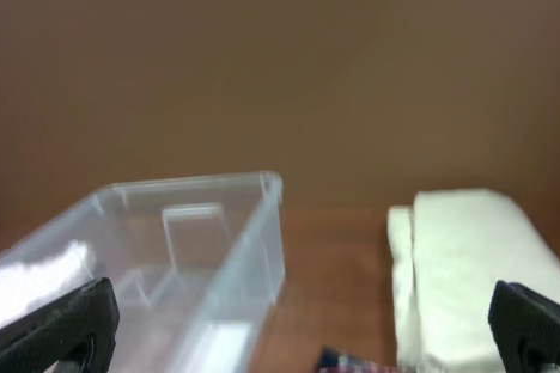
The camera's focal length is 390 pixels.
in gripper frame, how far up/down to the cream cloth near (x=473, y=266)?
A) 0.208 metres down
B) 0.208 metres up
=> A
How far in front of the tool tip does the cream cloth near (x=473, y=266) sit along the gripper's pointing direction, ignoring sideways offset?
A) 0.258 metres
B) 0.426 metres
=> A
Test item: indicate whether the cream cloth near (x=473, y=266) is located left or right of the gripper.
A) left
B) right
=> B
